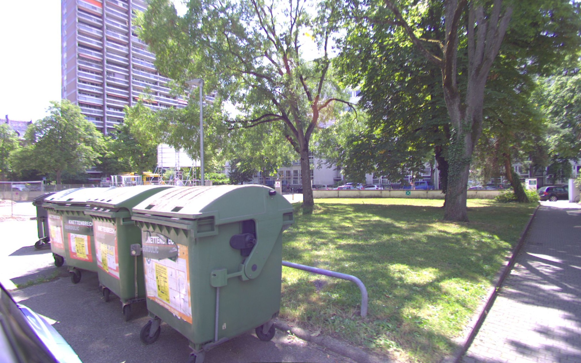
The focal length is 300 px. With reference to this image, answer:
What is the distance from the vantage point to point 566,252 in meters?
6.50

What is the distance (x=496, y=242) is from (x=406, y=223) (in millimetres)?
2574

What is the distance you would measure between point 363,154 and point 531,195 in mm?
12313

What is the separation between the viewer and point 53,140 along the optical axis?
3892cm

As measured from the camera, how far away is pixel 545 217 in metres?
12.3

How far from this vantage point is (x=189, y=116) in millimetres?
13697

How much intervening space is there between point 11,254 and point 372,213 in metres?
11.6

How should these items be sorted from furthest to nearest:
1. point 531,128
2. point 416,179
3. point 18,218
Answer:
1. point 531,128
2. point 18,218
3. point 416,179

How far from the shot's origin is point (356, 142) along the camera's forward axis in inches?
714

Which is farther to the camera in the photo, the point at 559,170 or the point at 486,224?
the point at 559,170

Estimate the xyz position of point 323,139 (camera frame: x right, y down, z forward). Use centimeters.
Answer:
(268, -285, 2169)

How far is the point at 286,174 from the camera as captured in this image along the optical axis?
6064cm

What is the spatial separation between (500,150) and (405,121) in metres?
6.39

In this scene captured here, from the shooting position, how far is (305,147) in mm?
14988

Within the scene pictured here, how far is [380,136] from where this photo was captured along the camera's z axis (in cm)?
1998

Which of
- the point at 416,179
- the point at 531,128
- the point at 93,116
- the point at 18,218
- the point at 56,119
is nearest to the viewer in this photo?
the point at 416,179

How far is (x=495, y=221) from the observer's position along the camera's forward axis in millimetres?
9796

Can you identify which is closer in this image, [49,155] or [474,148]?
[474,148]

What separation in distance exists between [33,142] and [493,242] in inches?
1907

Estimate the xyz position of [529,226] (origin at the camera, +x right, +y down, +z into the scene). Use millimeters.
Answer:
(7363, 1351, 9121)

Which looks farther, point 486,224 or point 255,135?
point 255,135

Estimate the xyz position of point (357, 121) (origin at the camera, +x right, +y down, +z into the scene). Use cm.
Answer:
(518, -417, 2187)

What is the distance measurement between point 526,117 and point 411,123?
6877mm
